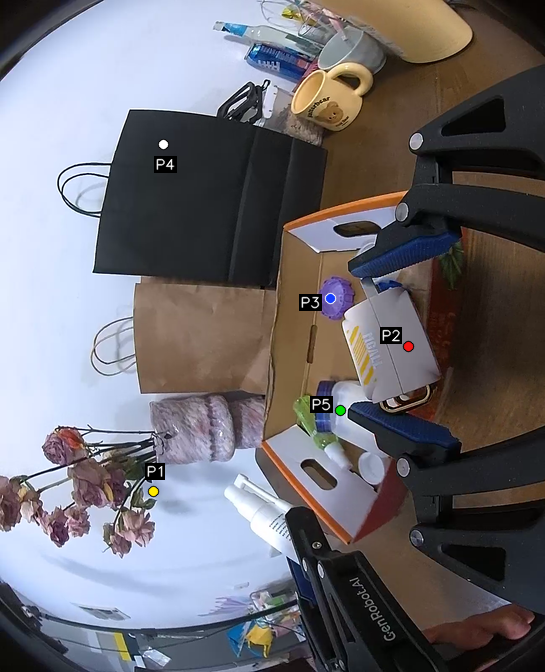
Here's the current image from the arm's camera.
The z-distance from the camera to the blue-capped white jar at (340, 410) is 26.3 cm.
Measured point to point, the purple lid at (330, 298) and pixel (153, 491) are 62.9 cm apart.
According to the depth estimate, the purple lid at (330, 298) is 31.5 cm from the camera.
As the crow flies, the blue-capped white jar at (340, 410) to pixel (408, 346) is 18.7 cm.
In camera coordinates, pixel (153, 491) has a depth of 52.1 cm.
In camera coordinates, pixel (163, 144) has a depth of 24.4 cm.
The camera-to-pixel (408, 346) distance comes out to 9.2 cm.
